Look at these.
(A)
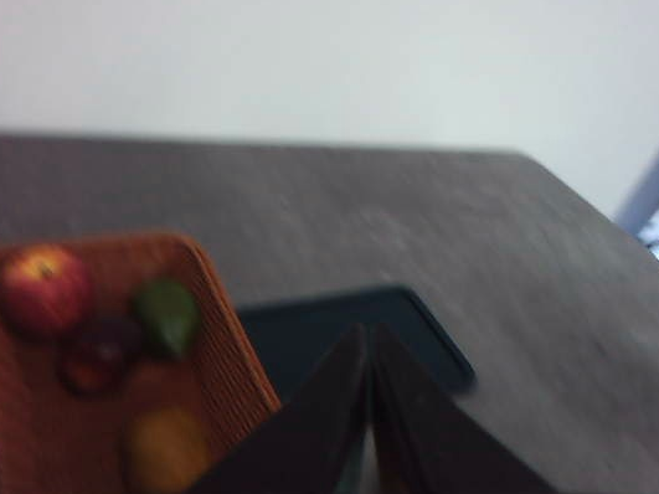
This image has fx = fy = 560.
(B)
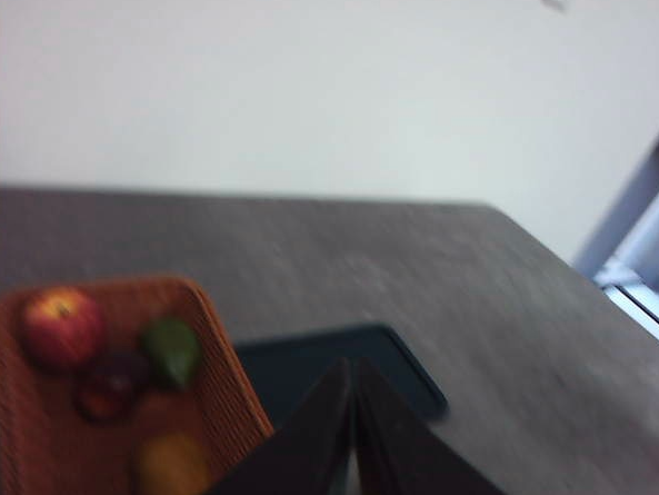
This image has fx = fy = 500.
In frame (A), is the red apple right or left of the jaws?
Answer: left
